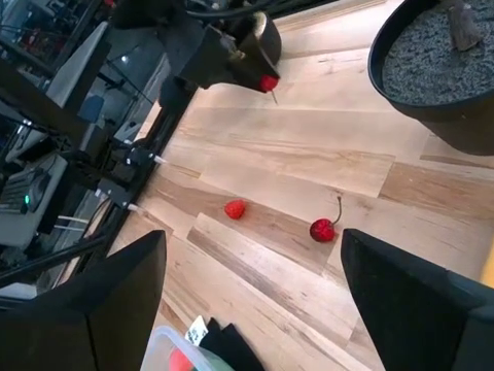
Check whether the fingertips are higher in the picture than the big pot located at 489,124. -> No.
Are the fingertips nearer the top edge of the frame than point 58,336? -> Yes.
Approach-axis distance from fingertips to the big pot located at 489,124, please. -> 4.4 inches.
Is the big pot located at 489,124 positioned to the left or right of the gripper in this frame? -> Right.
